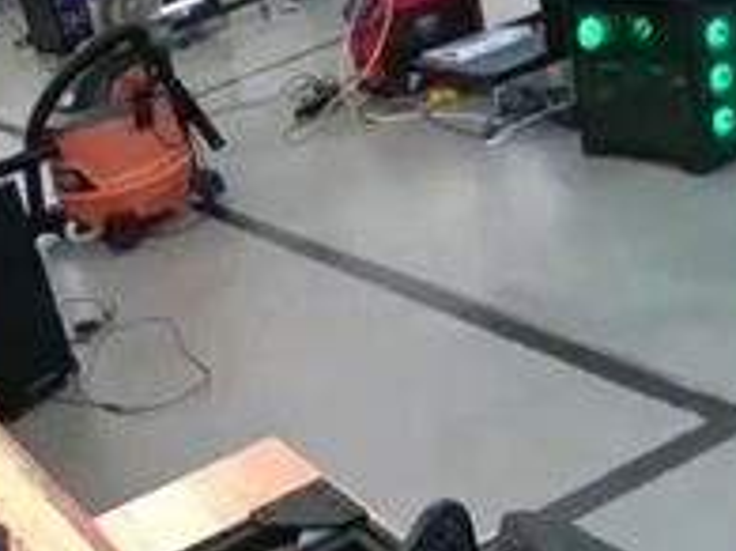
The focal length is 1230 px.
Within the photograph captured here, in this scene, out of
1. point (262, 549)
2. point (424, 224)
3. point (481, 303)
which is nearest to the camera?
point (262, 549)

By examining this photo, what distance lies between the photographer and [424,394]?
2.95m

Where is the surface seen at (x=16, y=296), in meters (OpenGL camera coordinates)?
(-0.943, -0.051, -3.184)

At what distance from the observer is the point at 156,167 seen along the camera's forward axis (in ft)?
14.21

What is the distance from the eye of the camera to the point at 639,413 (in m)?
2.70

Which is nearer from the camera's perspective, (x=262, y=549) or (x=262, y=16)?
(x=262, y=549)

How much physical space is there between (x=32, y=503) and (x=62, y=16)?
5679 millimetres

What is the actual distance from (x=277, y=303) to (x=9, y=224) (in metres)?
0.84

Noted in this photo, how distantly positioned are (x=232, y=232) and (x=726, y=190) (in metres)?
1.56

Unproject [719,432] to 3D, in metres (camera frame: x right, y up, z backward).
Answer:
(0.675, -0.317, -2.576)

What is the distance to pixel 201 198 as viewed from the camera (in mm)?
4552

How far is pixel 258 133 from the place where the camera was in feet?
17.39

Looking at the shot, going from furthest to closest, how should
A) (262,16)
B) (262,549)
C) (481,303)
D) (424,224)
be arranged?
(262,16), (424,224), (481,303), (262,549)

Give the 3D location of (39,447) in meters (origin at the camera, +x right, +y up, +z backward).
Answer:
(-0.851, -0.442, -3.057)

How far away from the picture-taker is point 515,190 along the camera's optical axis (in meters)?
4.09

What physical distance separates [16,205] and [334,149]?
1.90 meters

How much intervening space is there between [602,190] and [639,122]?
0.30 metres

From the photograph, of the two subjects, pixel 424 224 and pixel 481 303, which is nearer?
pixel 481 303

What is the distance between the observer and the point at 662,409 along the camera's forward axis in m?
2.70

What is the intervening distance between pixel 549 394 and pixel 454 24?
289.7 cm

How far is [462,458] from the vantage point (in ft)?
8.71

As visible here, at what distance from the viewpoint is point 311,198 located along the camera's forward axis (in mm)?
4422
